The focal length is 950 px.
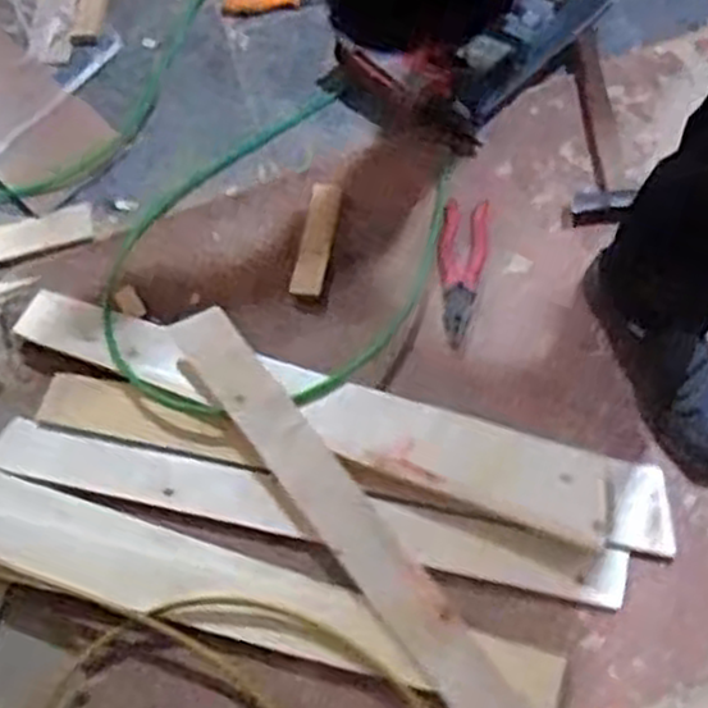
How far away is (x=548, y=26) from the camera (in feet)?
4.07

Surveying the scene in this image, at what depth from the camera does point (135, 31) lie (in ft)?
4.41

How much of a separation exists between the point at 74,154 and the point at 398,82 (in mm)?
433

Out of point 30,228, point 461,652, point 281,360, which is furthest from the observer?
point 30,228

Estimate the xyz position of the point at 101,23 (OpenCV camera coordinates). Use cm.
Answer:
(-34.7, -46.1, 135.1)

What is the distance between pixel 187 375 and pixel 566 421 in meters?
0.43

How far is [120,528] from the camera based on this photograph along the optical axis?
1.04 metres

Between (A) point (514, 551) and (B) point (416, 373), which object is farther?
(B) point (416, 373)

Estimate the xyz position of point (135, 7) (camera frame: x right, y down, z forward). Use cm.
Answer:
(-30.5, -49.1, 136.4)

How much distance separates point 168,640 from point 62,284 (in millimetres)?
441

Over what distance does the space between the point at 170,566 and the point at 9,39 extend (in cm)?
77.8

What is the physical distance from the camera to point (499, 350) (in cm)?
112.3

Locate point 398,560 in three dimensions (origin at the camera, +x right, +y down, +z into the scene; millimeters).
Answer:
(47, 205, 965)

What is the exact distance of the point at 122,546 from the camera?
103.6cm

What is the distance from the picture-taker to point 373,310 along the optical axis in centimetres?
110.7

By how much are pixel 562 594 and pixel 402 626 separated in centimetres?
16.7

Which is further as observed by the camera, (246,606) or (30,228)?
(30,228)

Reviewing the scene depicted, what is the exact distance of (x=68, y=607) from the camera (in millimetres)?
1041

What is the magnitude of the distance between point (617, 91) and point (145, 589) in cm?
84.2

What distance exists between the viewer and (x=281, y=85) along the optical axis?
128.1 centimetres

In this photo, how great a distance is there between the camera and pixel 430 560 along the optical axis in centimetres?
97.0

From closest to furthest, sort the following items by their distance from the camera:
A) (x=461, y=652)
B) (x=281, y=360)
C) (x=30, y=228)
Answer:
(x=461, y=652)
(x=281, y=360)
(x=30, y=228)
